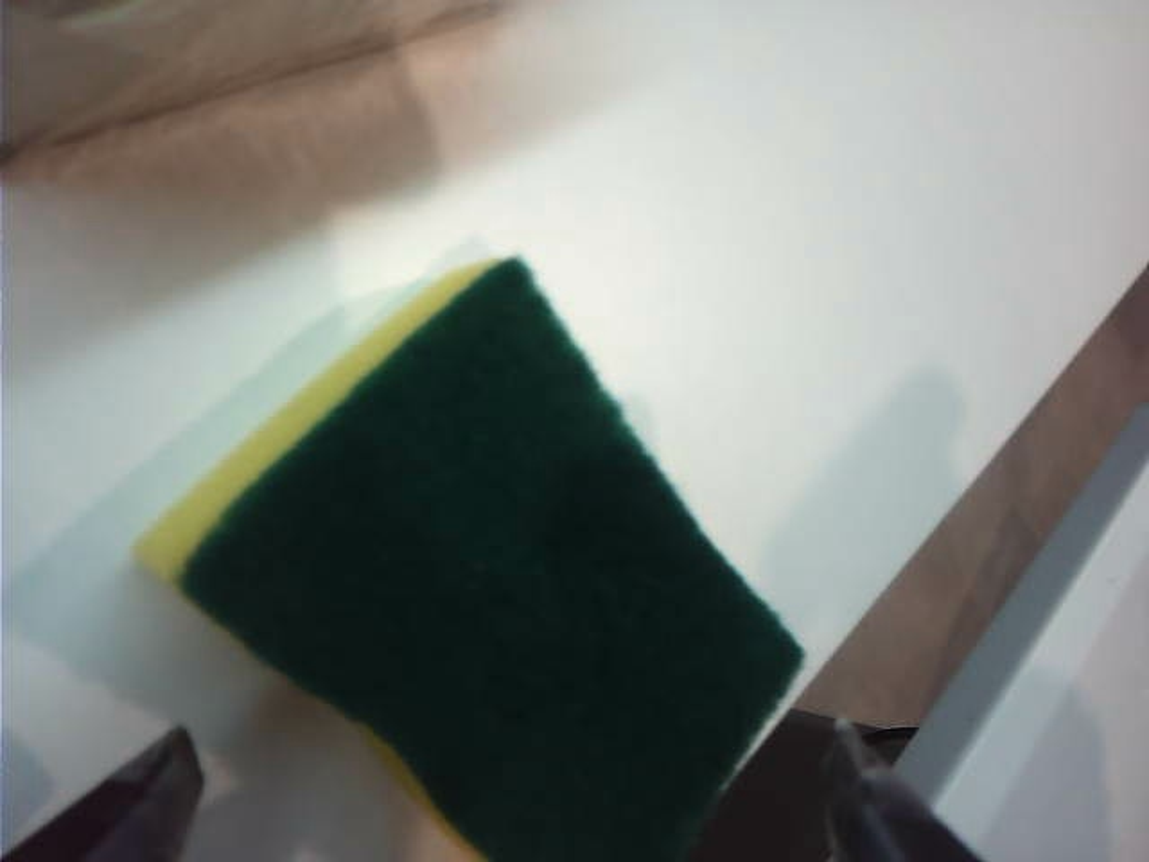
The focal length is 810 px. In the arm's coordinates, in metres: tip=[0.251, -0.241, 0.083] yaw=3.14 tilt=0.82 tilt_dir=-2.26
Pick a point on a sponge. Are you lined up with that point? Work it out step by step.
Sponge: pixel (449, 539)
Going straight down, the gripper lands at: (415, 707)
Gap right in the image ≈ 0.003 m
Gap up in the image ≈ 0.025 m
Image right, in the arm's axes = (cos(yaw), sin(yaw)) = (cos(3.14), sin(3.14)) = (-1.000, 0.002)
Image up, in the arm's axes = (-sin(yaw), cos(yaw)) = (-0.002, -1.000)
Move = gap right * image right + gap up * image up = 0.003 * (-1.000, 0.002) + 0.025 * (-0.002, -1.000) = (-0.003, -0.025) m
Target = tip + move = (0.251, -0.241) + (-0.003, -0.025) = (0.248, -0.266) m
Length of the move = sqrt((-0.003)^2 + (-0.025)^2) = 0.025 m
Lined up (within 0.02 m)? 0.025 >= 0.02, so no
